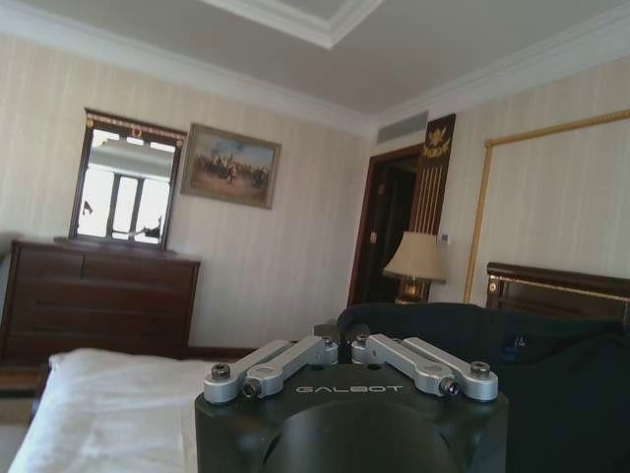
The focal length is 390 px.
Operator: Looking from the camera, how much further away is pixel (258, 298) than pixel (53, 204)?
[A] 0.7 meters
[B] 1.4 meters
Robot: [A] 0.7 meters
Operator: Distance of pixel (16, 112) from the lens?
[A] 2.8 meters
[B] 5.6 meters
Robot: [A] 2.8 meters
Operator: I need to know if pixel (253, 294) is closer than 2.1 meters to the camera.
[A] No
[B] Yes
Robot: [A] No
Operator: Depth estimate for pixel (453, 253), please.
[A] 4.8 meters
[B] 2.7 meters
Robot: [B] 2.7 meters
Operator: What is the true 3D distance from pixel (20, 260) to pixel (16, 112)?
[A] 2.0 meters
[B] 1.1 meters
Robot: [B] 1.1 meters
